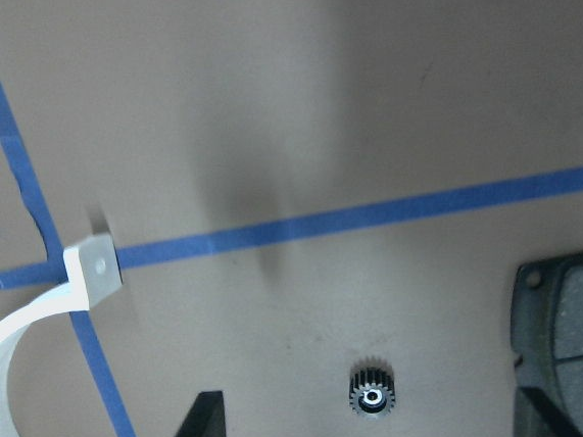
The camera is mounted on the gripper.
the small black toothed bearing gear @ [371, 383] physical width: 2.1 cm
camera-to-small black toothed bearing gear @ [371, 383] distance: 21.8 cm
